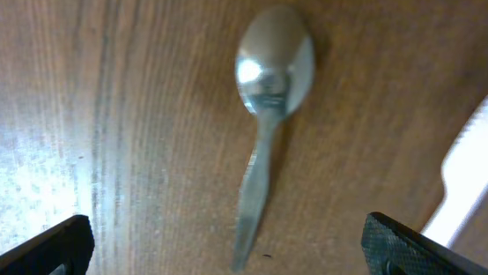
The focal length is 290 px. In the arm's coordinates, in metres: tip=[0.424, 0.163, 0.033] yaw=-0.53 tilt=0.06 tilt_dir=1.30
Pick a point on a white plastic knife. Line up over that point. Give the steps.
White plastic knife: at (476, 159)
Going straight down, the gripper lands at: (229, 165)
Offset right in the picture ≈ 0.113 m
Offset up in the picture ≈ 0.006 m
Picture right, in the arm's axes = (cos(yaw), sin(yaw)) = (cos(-0.53), sin(-0.53)) = (0.863, -0.506)
Picture up, in the arm's axes = (-sin(yaw), cos(yaw)) = (0.506, 0.863)
Move = offset right * picture right + offset up * picture up = 0.113 * (0.863, -0.506) + 0.006 * (0.506, 0.863) = (0.101, -0.052) m
Target = tip + move = (0.424, 0.163) + (0.101, -0.052) = (0.525, 0.111) m
Length of the move = sqrt(0.101^2 + (-0.052)^2) = 0.114 m
Lined up already (within 0.02 m)? 0.114 >= 0.02, so no
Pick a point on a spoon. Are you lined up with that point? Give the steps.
Spoon: at (275, 54)
Going straight down, the gripper lands at: (229, 165)
Offset right in the picture ≈ 0.017 m
Offset up in the picture ≈ 0.053 m
Picture right, in the arm's axes = (cos(yaw), sin(yaw)) = (cos(-0.53), sin(-0.53)) = (0.863, -0.506)
Picture up, in the arm's axes = (-sin(yaw), cos(yaw)) = (0.506, 0.863)
Move = offset right * picture right + offset up * picture up = 0.017 * (0.863, -0.506) + 0.053 * (0.506, 0.863) = (0.041, 0.037) m
Target = tip + move = (0.424, 0.163) + (0.041, 0.037) = (0.465, 0.200) m
Length of the move = sqrt(0.041^2 + 0.037^2) = 0.055 m
Lined up (within 0.02 m)? 0.055 >= 0.02, so no
